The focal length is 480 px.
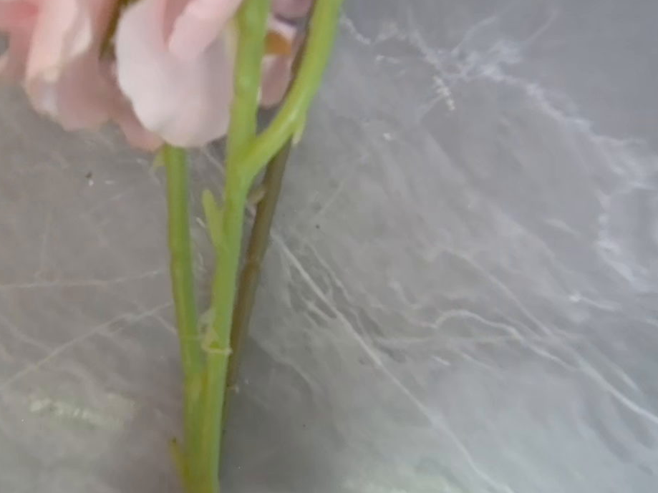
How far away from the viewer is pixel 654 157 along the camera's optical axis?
12.7 centimetres

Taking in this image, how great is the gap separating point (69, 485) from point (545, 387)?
11.2cm

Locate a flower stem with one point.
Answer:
(209,415)

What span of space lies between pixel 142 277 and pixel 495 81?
0.286 ft

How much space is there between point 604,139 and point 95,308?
11.7cm

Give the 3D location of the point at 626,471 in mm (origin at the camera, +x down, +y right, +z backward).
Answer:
(48, 64, -125)

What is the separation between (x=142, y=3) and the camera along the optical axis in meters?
0.069

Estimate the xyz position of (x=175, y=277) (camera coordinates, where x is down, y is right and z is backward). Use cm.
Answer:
(0.6, -3.5, -10.4)

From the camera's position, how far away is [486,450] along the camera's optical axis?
0.389ft

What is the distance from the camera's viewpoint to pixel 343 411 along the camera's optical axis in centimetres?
11.2

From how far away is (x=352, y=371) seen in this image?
0.113m

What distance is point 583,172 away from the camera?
0.124 metres

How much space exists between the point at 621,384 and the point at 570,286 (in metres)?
0.024

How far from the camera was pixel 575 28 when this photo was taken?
0.125 metres

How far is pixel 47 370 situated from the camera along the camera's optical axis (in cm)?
9.8
